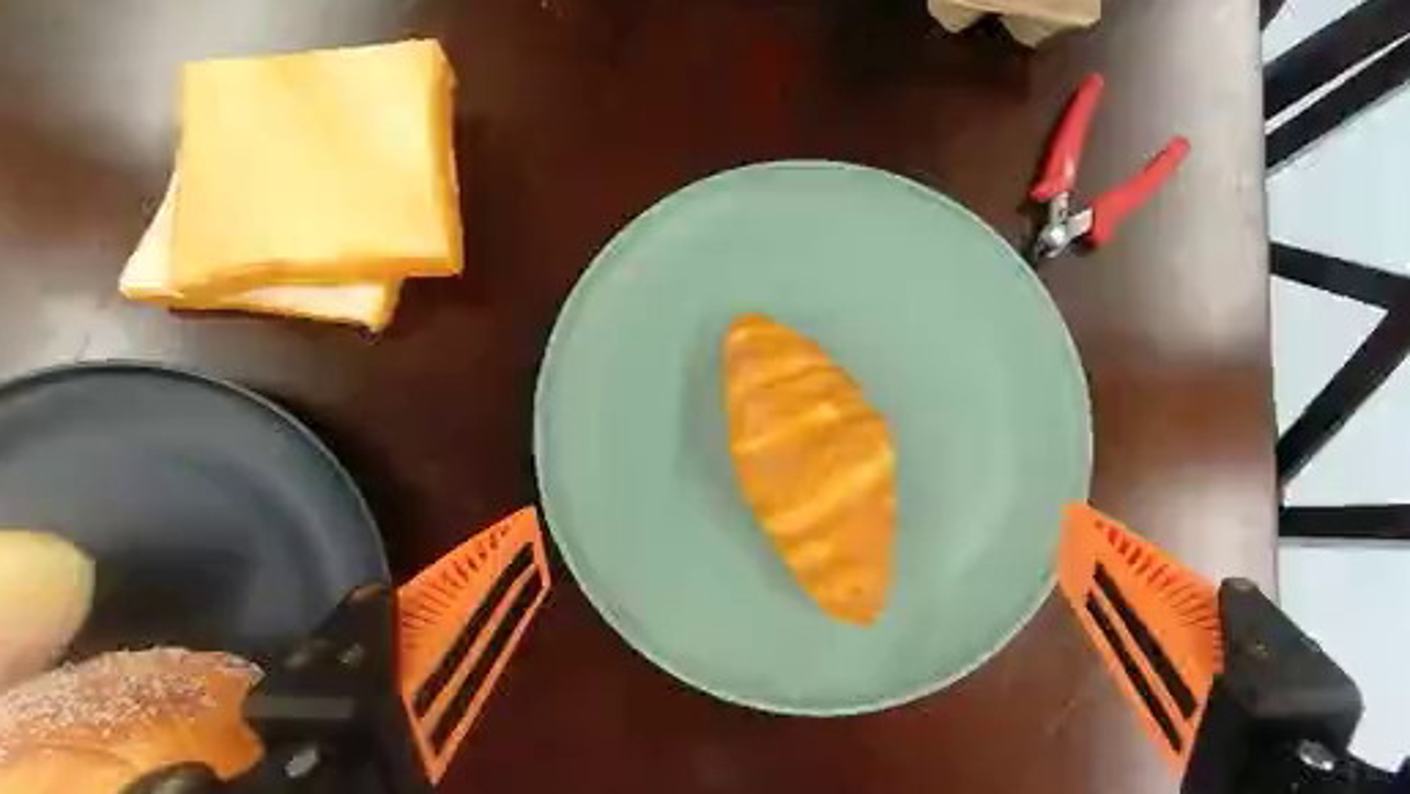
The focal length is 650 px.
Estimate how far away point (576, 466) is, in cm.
29.3
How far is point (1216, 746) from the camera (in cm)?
11.3
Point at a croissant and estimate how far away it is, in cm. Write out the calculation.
Pixel: (809, 466)
Edges: (800, 335), (828, 615)
Span in pixels = √((828 - 800)² + (615 - 335)²) = 281 px
Physical span ≈ 12.2 cm
Distance from the camera = focal length × physical span / span in pixels = 650 × 12.2 / 281 = 28.2 cm
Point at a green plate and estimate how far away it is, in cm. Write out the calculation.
Pixel: (636, 370)
Edges: (535, 439), (1091, 439)
Span in pixels = 1091 - 535 = 556 px
Physical span ≈ 25.9 cm
Distance from the camera = focal length × physical span / span in pixels = 650 × 25.9 / 556 = 30.3 cm
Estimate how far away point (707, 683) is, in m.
0.27
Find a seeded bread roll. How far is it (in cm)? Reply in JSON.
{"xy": [67, 765], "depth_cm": 20.4}
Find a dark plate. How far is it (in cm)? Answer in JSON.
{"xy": [157, 439], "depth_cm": 28.3}
